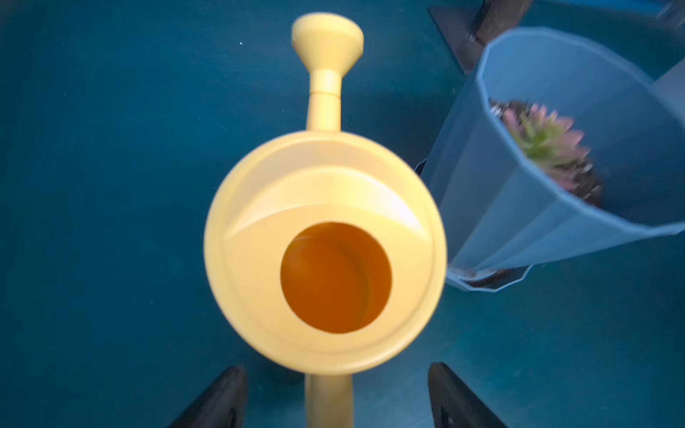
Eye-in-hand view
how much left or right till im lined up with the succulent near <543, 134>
Probably 12.6 cm right.

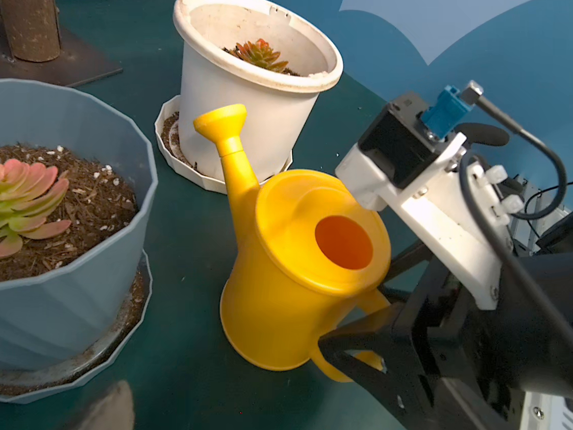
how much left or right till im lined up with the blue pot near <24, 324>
Probably 11.6 cm left.

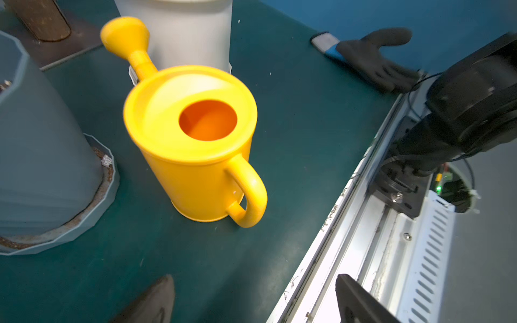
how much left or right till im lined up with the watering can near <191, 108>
Probably 4.8 cm left.

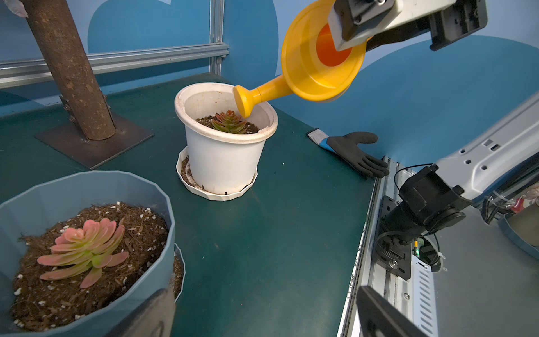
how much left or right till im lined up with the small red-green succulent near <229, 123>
Probably 6.2 cm left.

